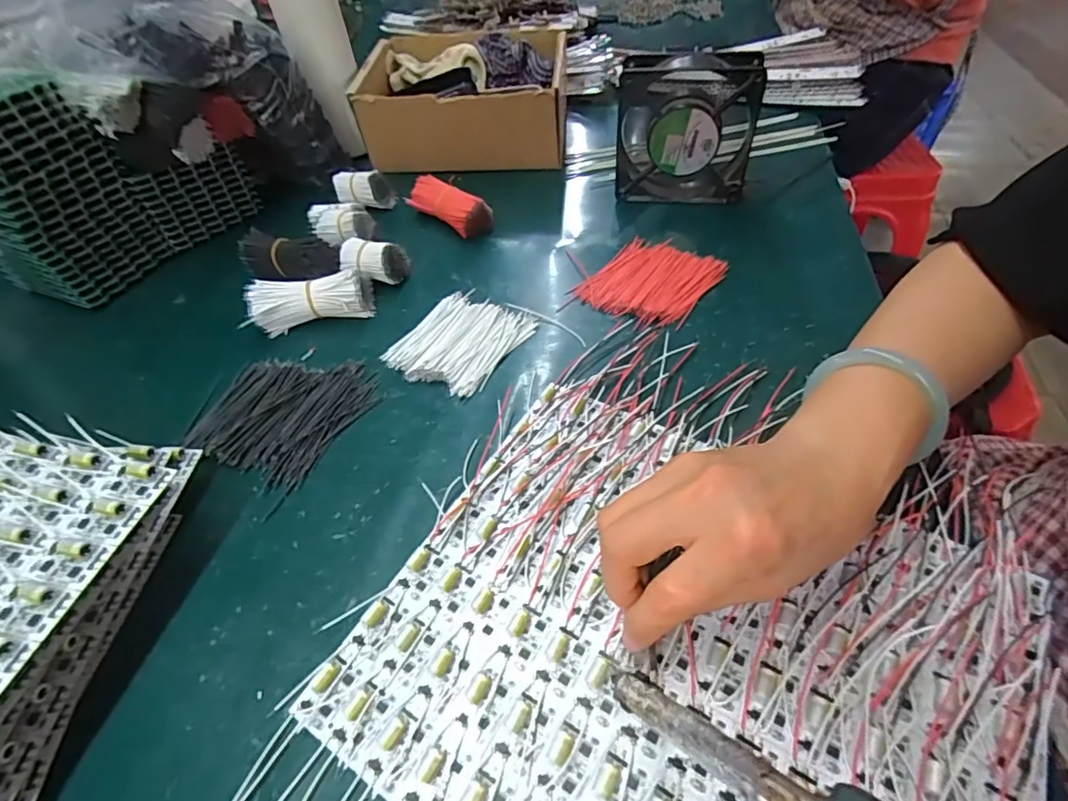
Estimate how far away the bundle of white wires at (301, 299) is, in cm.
43.8
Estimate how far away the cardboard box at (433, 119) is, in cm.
60.7
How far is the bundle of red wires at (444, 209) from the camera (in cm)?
52.2
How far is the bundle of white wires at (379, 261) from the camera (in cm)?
46.9
